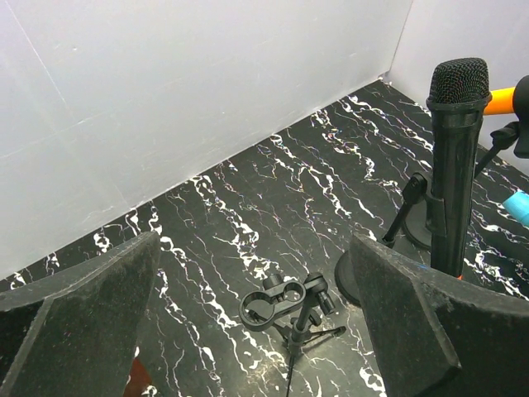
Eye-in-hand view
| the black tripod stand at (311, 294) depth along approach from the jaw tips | 1.2 in. |
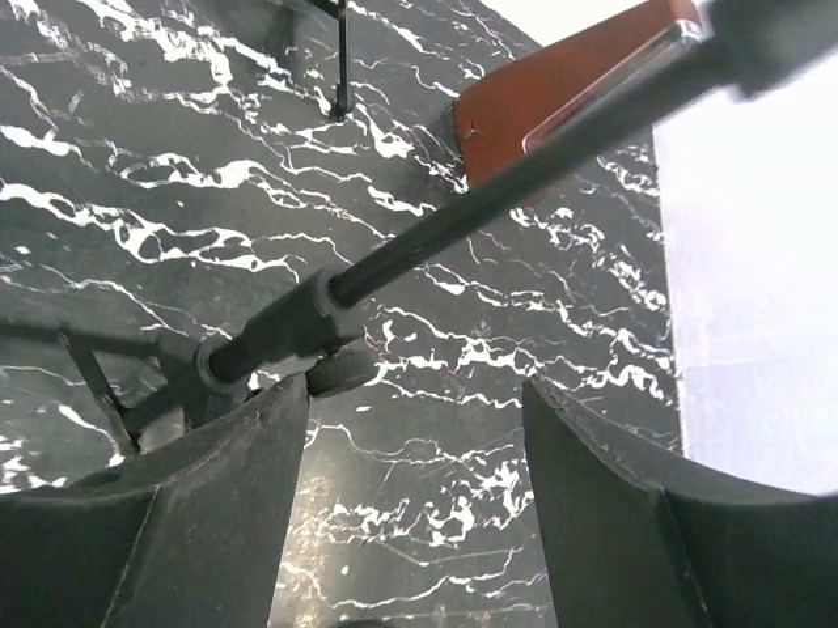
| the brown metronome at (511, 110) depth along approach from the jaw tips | 13.1 in. |
